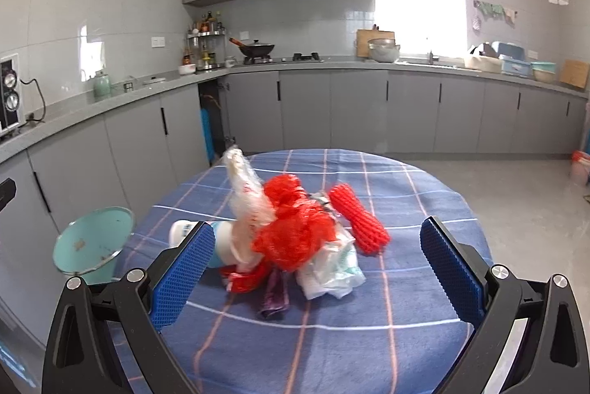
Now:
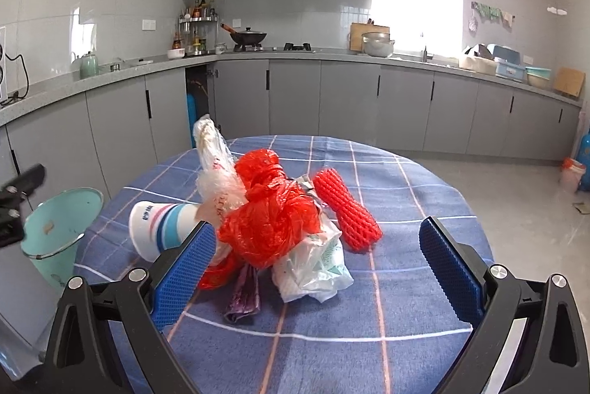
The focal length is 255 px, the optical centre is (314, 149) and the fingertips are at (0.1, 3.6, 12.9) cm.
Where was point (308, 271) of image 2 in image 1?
[328, 272]
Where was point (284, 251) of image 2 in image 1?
[307, 257]
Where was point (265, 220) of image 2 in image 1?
[291, 233]
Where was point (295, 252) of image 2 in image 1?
[315, 258]
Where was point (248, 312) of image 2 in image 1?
[278, 309]
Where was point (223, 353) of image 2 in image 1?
[259, 343]
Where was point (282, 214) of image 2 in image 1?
[305, 227]
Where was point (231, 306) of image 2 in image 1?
[264, 304]
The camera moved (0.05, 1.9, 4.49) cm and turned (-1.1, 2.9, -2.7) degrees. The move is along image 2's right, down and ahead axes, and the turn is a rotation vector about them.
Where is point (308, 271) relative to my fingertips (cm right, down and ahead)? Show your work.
In image 1: (328, 272)
Lens distortion: small
Corrected for the turn = (328, 272) rotated by (1.1, -2.9, 2.7) degrees = (309, 266)
Disparity in y = 266 - 271 = -5 px, too small to triangulate
Estimated depth: about 18.8 cm
Right of the camera: about -0.5 cm
Down from the camera: about 9.7 cm
From the fingertips = (right, down, depth) - fingertips = (-0.5, 9.7, 18.8) - (0.1, 3.6, 12.9) = (-0.6, 6.1, 5.9) cm
Between the fingers? no
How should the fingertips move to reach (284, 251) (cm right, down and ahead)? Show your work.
In image 1: (307, 257)
Lens distortion: small
Corrected for the turn = (307, 257) rotated by (1.1, -2.9, 2.7) degrees = (289, 251)
Disparity in x = 289 - 284 = 5 px, too small to triangulate
Estimated depth: about 17.6 cm
Right of the camera: about -2.2 cm
Down from the camera: about 7.5 cm
From the fingertips = (right, down, depth) - fingertips = (-2.2, 7.5, 17.6) - (0.1, 3.6, 12.9) = (-2.3, 3.9, 4.7) cm
Between the fingers? no
